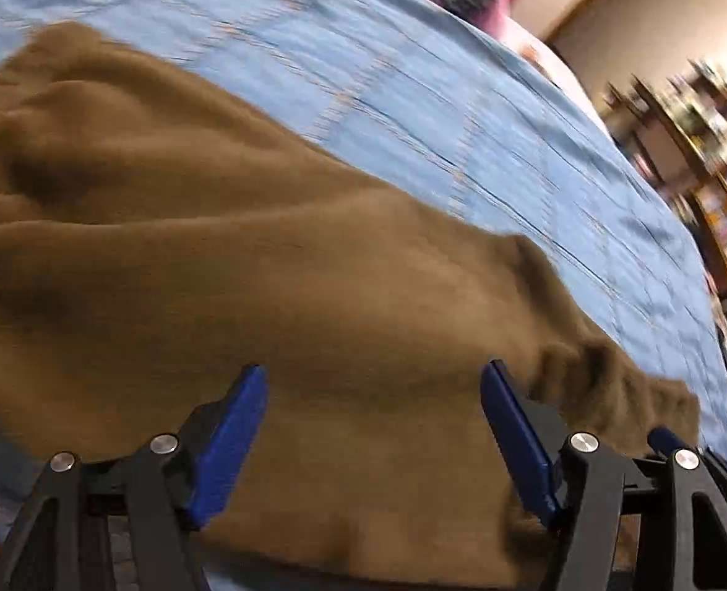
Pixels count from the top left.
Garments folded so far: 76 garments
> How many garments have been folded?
76 garments
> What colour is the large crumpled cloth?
The large crumpled cloth is brown.
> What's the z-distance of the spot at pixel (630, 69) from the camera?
~283.6 cm
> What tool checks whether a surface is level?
A spirit level
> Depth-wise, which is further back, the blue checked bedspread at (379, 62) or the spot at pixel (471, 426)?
the blue checked bedspread at (379, 62)
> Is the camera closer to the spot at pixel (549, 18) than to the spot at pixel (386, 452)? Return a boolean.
false
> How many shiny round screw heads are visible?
Four screw heads.
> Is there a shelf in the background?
Yes, a cluttered shelf is visible in the background.
